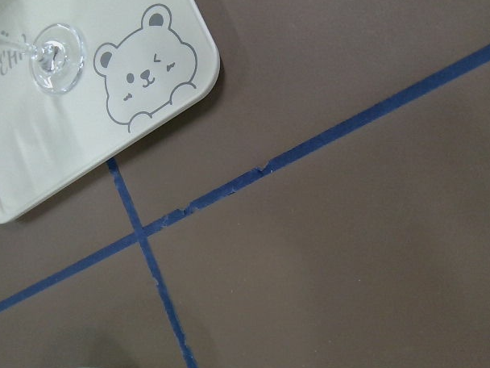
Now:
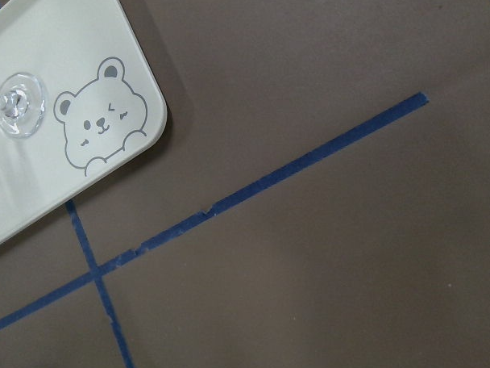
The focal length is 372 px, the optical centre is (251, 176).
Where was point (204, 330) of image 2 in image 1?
[258, 293]
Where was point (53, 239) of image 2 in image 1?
[94, 199]
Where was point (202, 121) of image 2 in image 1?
[258, 71]
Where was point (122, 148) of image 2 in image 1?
[170, 102]
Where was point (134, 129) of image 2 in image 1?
[182, 81]
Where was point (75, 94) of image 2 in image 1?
[117, 45]
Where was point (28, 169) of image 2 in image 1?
[67, 126]
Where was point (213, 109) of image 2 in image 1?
[271, 57]
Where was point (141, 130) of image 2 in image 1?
[190, 82]
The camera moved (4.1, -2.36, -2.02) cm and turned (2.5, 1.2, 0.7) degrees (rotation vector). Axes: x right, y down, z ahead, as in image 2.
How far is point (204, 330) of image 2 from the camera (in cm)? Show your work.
Match in image 1: (258, 293)
Lens distortion: small
Corrected for the turn = (258, 293) rotated by (-2.5, -1.2, -0.7) degrees = (252, 311)
Parallax in x = 252 − 204 = 48 px
Pixels from centre = 252 − 251 = 1 px
Depth = (focal length × move right − pixels from centre × move ahead) ÷ parallax = (372 × 4.1 − 1 × (-2.02)) ÷ 48 = (1525.2 − (-2.02)) ÷ 48 = 1527.22 ÷ 48 = 31.8 cm
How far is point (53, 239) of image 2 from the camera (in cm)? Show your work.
Match in image 1: (94, 199)
Lens distortion: small
Corrected for the turn = (94, 199) rotated by (-2.5, -1.2, -0.7) degrees = (85, 218)
Parallax in x = 85 − 53 = 32 px
Pixels from centre = 85 − 251 = -166 px
Depth = (focal length × move right − pixels from centre × move ahead) ÷ parallax = (372 × 4.1 − (-166) × (-2.02)) ÷ 32 = (1525.2 − 335.32) ÷ 32 = 1189.88 ÷ 32 = 37.2 cm
